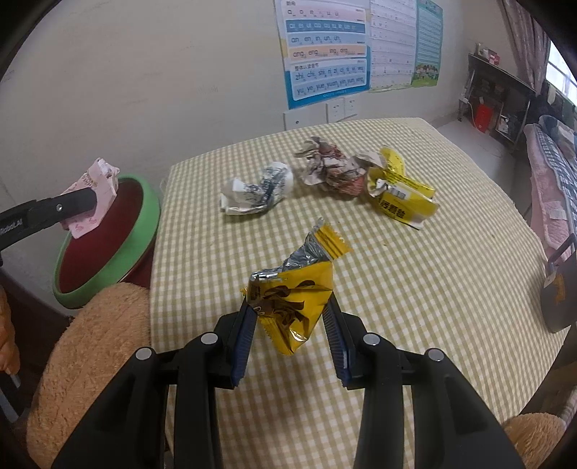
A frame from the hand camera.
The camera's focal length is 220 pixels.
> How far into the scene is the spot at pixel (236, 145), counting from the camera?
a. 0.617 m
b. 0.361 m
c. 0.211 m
b
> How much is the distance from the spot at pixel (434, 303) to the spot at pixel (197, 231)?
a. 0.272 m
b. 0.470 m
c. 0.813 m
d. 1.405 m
a
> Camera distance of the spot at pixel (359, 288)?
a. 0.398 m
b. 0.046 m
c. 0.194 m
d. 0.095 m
c
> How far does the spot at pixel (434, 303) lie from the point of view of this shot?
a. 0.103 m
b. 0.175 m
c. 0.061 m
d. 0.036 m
b
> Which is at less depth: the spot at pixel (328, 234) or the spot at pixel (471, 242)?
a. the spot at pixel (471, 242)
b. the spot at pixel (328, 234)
b
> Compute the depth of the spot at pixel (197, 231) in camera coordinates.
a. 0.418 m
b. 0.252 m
b
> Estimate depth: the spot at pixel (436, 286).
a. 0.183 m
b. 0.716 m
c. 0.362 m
a
